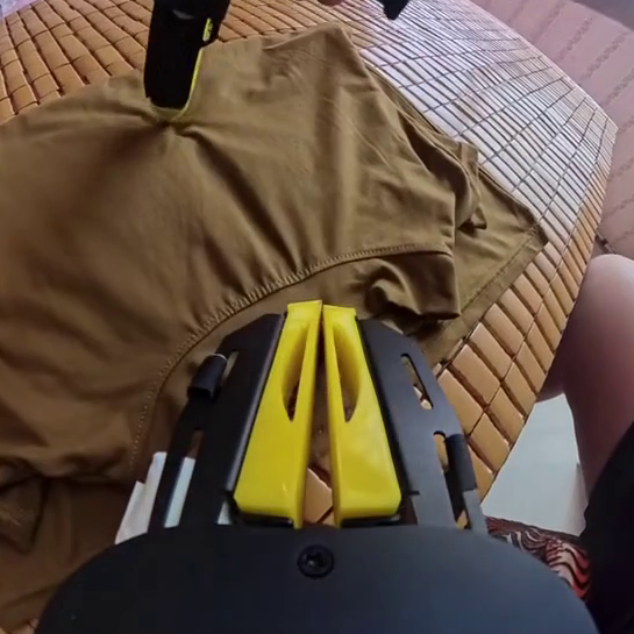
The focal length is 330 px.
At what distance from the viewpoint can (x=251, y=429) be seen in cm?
7.6

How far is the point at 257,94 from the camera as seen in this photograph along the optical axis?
0.242m

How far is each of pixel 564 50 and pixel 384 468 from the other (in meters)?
1.732

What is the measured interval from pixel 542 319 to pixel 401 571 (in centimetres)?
27.2

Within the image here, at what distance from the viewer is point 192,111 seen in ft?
0.722

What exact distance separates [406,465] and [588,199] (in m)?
0.498

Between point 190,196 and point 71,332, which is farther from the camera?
point 190,196

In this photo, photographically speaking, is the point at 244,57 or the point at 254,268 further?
the point at 244,57

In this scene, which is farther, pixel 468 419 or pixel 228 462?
pixel 468 419

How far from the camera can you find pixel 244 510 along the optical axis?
0.061 meters

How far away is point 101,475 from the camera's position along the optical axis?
13.3 centimetres

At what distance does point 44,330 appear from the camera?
14.7cm

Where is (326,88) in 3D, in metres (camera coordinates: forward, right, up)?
(0.260, 0.007, 0.212)

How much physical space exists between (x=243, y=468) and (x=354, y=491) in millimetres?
25

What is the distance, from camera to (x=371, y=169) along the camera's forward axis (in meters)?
0.237

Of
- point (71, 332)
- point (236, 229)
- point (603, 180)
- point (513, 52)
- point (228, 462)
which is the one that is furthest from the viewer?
point (513, 52)

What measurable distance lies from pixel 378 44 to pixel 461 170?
0.266m

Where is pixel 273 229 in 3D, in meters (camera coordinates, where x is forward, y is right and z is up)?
(0.199, -0.027, 0.054)

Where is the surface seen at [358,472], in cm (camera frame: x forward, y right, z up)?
(6.7, 0.9, -3.4)

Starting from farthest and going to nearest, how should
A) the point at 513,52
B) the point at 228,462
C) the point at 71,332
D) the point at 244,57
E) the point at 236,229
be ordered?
the point at 513,52
the point at 244,57
the point at 236,229
the point at 71,332
the point at 228,462

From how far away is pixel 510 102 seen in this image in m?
0.382

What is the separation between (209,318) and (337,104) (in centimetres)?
22.1

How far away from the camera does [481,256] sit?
23.6cm
